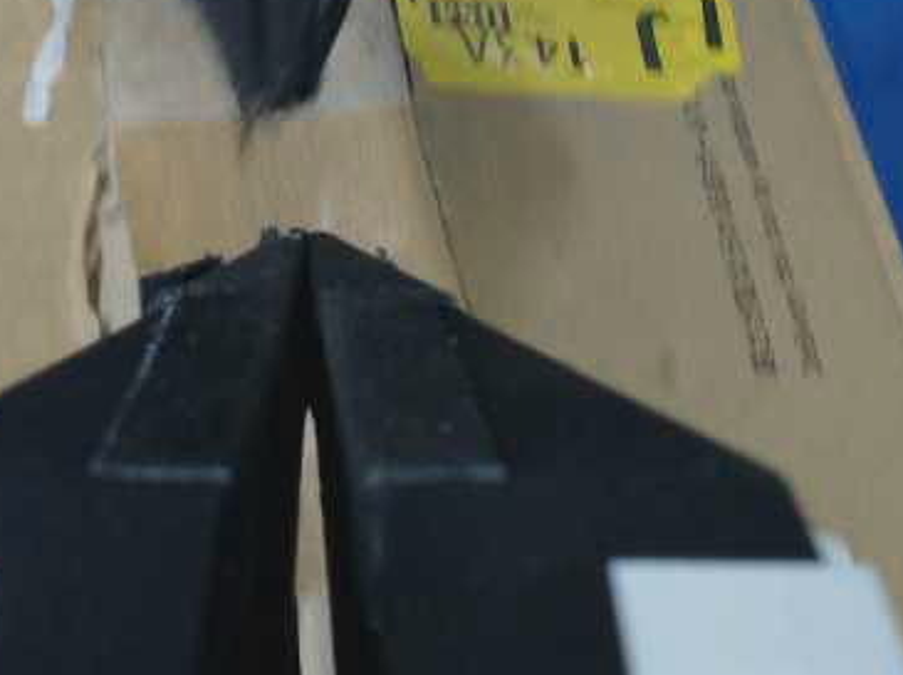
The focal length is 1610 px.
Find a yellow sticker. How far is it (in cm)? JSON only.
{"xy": [498, 16], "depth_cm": 27.7}
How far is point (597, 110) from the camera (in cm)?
26.7
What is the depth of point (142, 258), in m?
0.241
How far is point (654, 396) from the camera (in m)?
0.232
